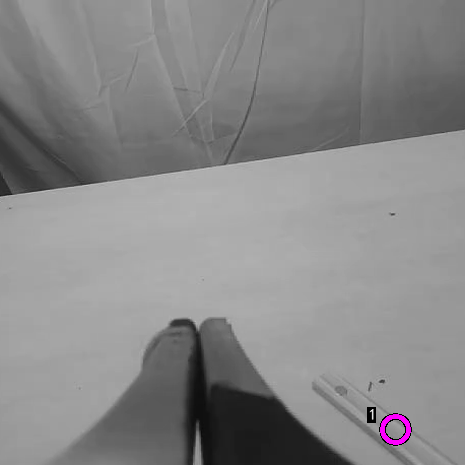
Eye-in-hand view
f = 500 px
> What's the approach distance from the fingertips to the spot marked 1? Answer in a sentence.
The forward distance from the fingertips along the approach axis to the spot marked 1 is 141 mm.
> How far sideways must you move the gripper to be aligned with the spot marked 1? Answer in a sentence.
To be in line with the spot marked 1, the fingertips should slide 120 mm right.
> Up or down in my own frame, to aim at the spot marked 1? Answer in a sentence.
In the wrist camera image, pointing straight at the spot marked 1 requires the gripper to move down.
